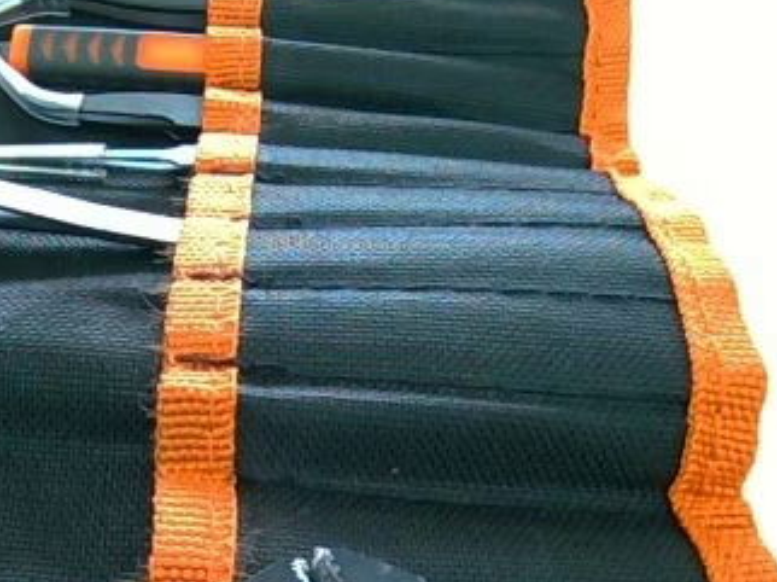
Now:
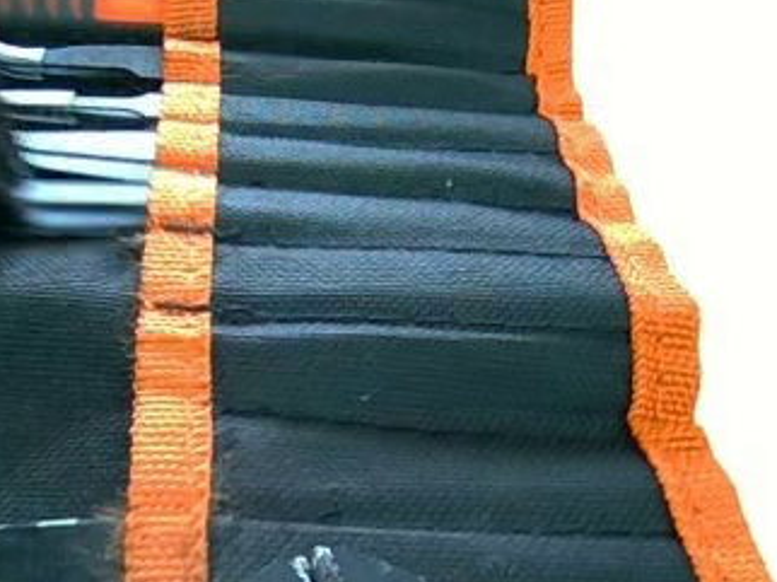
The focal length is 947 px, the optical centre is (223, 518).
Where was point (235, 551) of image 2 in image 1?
out of view
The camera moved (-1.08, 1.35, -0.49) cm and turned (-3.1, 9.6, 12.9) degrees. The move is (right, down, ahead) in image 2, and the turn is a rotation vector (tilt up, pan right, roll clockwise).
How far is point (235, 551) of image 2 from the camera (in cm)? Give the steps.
In image 1: out of view, so can't triangulate
Depth ≈ 11.0 cm
